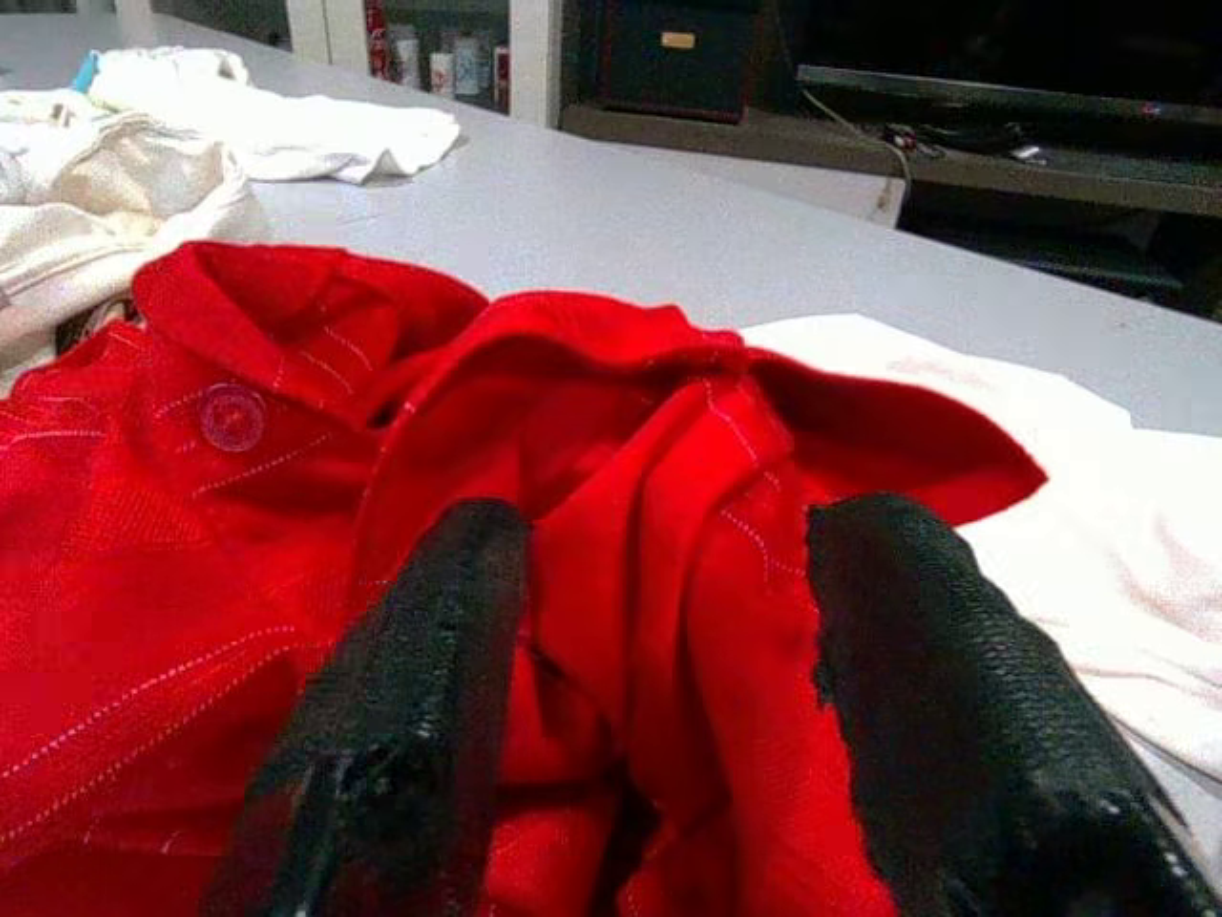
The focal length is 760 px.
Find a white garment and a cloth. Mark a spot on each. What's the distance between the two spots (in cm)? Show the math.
White garment: pixel (104, 195), depth ≈ 32.7 cm
Cloth: pixel (281, 138), depth ≈ 53.3 cm
Offset across the image ≈ 11.1 cm
Depth offset = 53.3 - 32.7 = 20.6 cm
Total distance = √(offset across the image² + depth offset²) = √(11.1² + 20.6²) = 23.4 cm
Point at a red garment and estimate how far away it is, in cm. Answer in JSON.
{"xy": [222, 472], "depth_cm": 12.3}
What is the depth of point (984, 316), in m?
0.411
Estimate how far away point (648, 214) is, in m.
0.514
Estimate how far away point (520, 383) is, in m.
0.128
